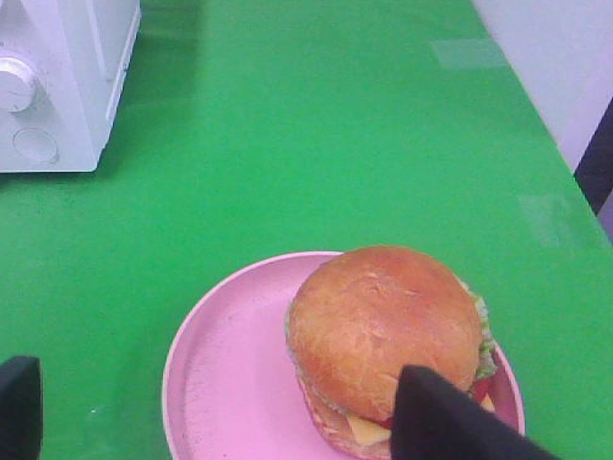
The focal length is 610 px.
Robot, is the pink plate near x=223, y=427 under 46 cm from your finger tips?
yep

